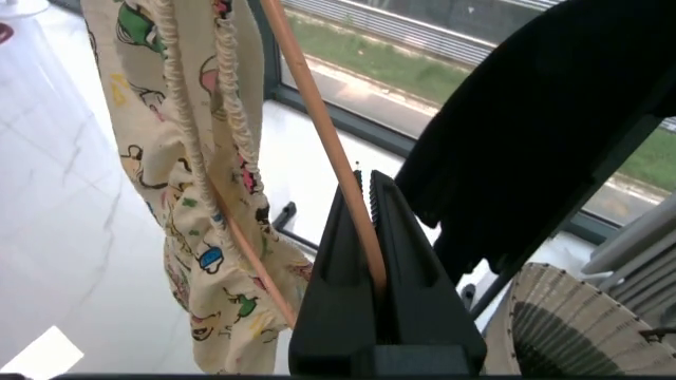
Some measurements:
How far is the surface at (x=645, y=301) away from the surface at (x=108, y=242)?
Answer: about 1.92 m
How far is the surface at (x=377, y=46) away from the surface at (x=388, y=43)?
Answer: about 0.05 m
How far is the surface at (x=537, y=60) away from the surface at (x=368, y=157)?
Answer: about 1.18 m
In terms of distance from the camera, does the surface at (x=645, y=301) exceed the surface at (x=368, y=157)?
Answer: no
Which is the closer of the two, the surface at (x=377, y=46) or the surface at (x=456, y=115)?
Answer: the surface at (x=456, y=115)
